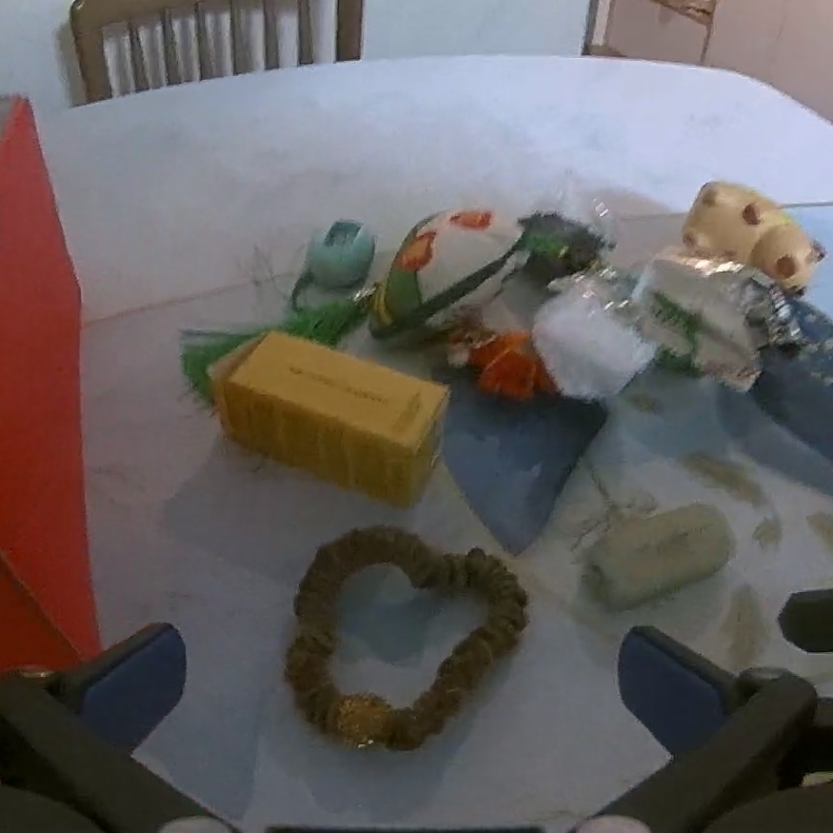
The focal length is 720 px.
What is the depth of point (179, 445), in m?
0.257
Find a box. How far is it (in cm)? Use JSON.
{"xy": [361, 425], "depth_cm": 22.3}
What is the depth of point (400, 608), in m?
0.217
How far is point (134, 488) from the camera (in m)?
0.243
